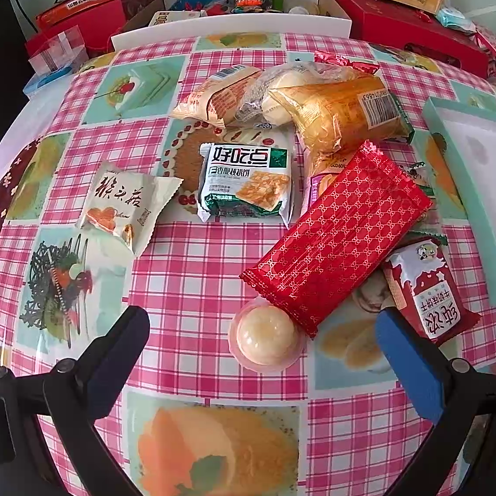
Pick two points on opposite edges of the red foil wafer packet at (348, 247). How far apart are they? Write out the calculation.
Physical size ≈ 5.5 cm
Opposite edges: (307, 211), (373, 270)
Size in pixels = √((373 - 307)² + (270 - 211)²) = 89 px
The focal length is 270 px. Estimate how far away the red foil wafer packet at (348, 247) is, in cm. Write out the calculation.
Distance from the camera = focal length × physical size / size in pixels = 270 × 5.5 / 89 = 16.7 cm
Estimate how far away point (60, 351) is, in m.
0.15
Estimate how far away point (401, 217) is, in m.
0.15
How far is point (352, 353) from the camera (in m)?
0.16
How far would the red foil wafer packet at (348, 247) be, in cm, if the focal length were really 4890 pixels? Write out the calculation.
Distance from the camera = focal length × physical size / size in pixels = 4890 × 5.5 / 89 = 302.2 cm
